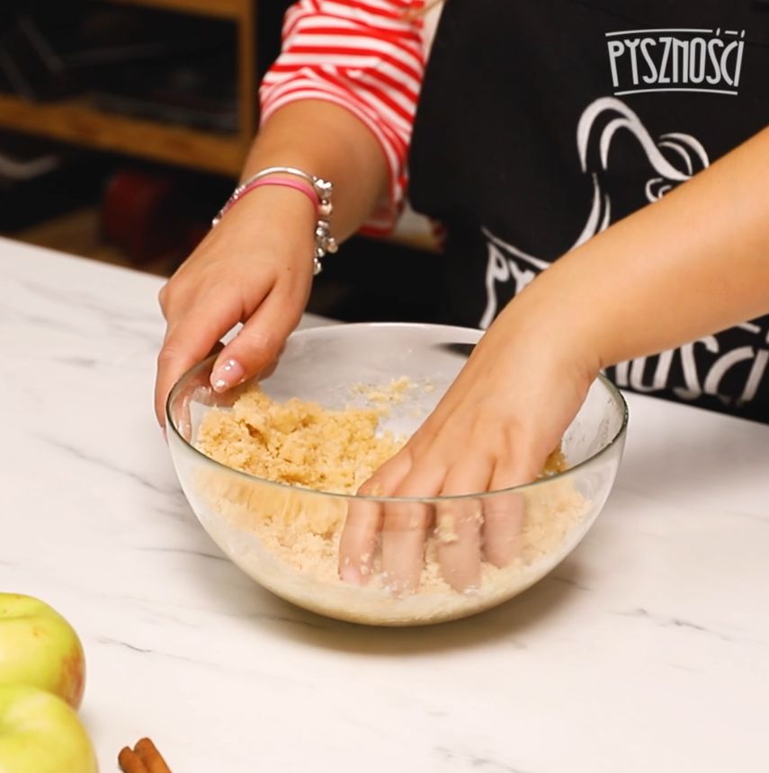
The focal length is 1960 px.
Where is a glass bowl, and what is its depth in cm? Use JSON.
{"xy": [317, 518], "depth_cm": 93.0}
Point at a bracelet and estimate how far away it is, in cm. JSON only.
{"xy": [310, 191], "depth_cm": 120.8}
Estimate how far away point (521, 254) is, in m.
1.337
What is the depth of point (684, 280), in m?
1.006
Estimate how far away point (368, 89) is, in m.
1.364
